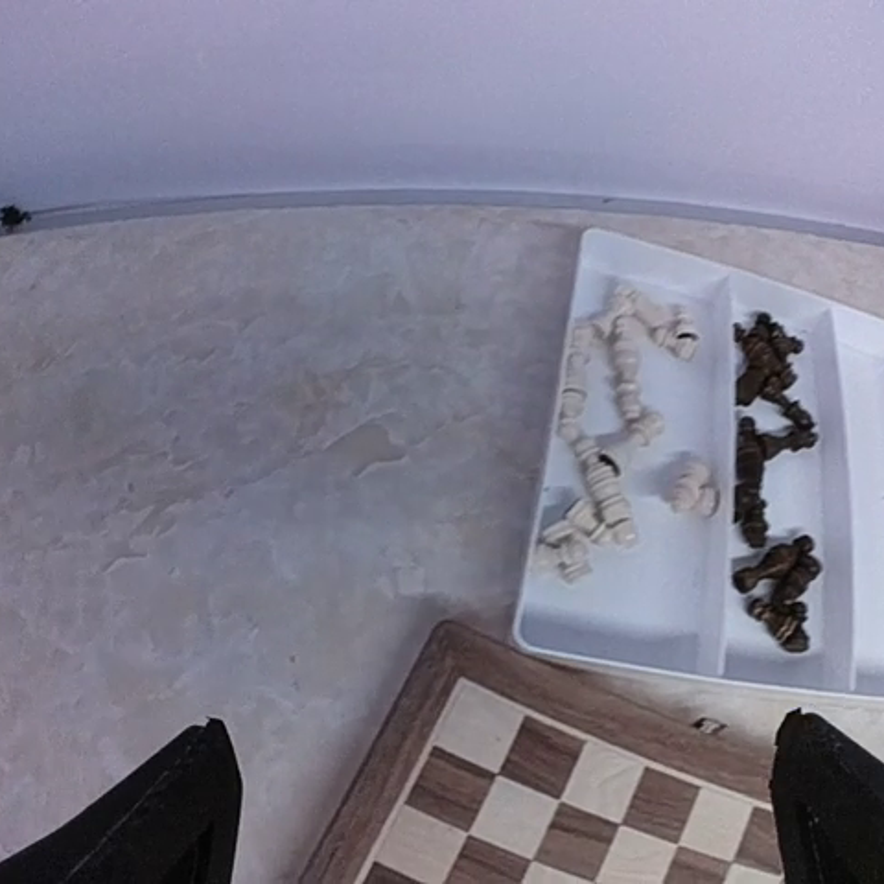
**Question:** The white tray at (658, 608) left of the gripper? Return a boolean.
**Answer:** False

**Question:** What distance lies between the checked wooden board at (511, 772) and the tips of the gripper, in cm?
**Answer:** 19.1

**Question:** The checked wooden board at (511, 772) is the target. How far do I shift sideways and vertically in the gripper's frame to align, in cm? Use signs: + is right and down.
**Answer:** 0.7, 15.7

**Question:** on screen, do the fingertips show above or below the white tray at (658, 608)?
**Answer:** Below

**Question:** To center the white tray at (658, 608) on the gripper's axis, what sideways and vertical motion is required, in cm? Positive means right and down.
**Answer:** 8.6, 13.5

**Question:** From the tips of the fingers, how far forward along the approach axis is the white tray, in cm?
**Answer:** 19.4

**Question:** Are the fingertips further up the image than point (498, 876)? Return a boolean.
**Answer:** True

